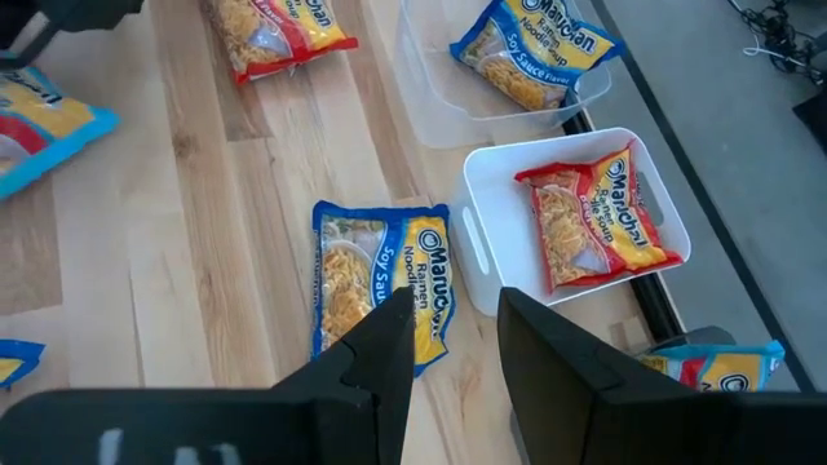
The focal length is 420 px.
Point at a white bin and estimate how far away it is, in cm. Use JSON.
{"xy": [485, 246], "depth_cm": 32.9}
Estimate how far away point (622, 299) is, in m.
0.433
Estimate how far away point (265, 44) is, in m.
0.377
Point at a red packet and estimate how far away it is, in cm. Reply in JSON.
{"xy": [595, 221], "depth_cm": 38.8}
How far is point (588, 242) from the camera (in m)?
0.384
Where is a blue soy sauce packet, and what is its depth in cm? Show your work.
Location: (379, 279)
Endpoints: (313, 289), (452, 289)
Span in pixels = 452 - 313 = 139 px
Real span ≈ 11.4 cm
Distance from the camera = focal length × real span / span in pixels = 420 × 11.4 / 139 = 34.4 cm
